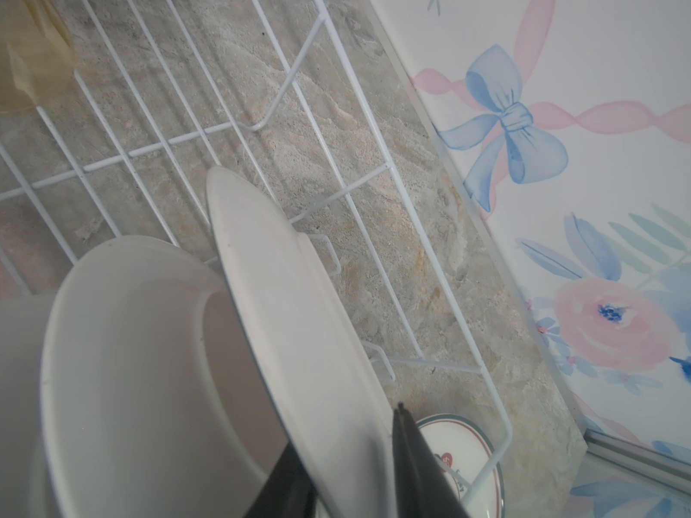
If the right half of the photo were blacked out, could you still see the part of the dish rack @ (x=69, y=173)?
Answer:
yes
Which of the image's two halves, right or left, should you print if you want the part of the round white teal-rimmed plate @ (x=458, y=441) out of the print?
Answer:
left
